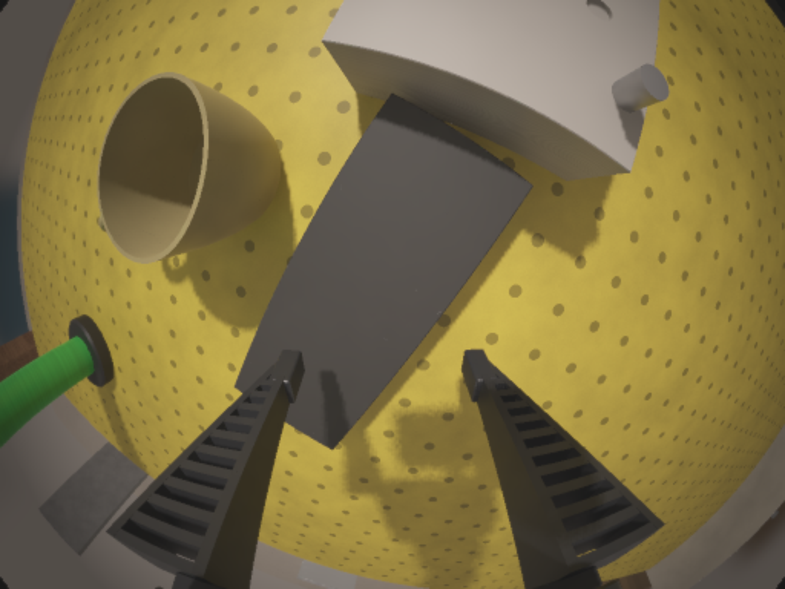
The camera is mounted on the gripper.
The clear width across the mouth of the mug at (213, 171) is 8.3 cm.
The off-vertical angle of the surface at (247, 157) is 3°.
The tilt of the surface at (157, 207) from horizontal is 85°.
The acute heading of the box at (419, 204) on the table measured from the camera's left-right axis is 57°.
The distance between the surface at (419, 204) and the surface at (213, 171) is 8.8 cm.
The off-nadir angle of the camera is 17°.
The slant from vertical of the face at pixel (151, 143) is 3°.
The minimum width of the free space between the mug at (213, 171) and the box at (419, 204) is 3.2 cm.
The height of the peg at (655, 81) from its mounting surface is 2.1 cm.
